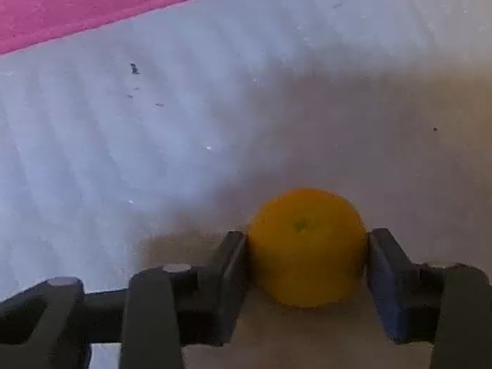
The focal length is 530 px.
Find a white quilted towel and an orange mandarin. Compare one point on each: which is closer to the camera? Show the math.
White quilted towel: at (374, 61), depth ≈ 22.7 cm
Orange mandarin: at (306, 239), depth ≈ 13.3 cm
Depths: 13.3 < 22.7
Closer to the camera: orange mandarin
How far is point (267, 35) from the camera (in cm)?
22.4
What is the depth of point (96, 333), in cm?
8.9
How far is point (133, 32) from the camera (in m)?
0.21
